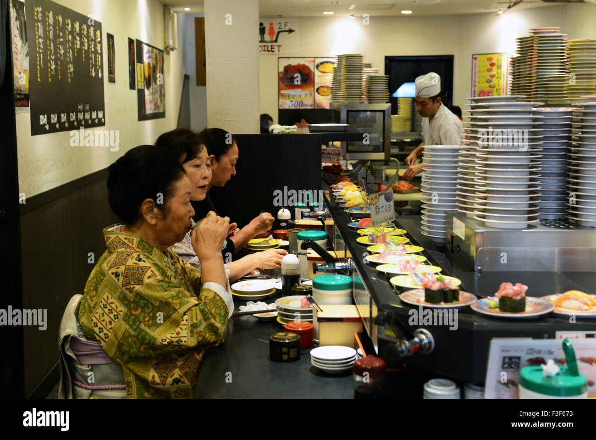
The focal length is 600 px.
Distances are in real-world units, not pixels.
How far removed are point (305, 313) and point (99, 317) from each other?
0.75 m

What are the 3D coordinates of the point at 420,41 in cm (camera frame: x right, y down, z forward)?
(211, -308, 1038)

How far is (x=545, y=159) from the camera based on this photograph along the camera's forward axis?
221 centimetres

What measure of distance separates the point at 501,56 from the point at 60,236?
8053mm

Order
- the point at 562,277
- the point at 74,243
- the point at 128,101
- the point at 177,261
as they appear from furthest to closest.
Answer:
the point at 128,101 → the point at 74,243 → the point at 177,261 → the point at 562,277

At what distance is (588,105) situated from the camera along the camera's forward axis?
202 cm

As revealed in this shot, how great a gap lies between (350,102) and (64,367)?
5.78 metres

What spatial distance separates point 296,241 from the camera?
10.9ft

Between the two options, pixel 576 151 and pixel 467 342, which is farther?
pixel 576 151

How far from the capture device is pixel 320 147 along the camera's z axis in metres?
4.70

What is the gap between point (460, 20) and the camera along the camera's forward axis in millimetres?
10312

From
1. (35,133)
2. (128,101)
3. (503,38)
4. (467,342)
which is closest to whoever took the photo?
(467,342)

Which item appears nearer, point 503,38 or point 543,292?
point 543,292

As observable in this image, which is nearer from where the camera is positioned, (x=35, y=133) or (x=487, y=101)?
(x=487, y=101)

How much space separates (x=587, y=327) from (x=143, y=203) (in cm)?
140

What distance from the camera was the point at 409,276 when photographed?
190 cm

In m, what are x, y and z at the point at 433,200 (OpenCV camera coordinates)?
(0.56, -0.08, 2.48)

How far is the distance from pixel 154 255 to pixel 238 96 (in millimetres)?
3289

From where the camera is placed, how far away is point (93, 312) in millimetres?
1921

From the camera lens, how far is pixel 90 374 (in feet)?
6.45

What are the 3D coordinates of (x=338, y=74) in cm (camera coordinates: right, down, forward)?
(52, -189, 782)

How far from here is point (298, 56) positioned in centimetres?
1053
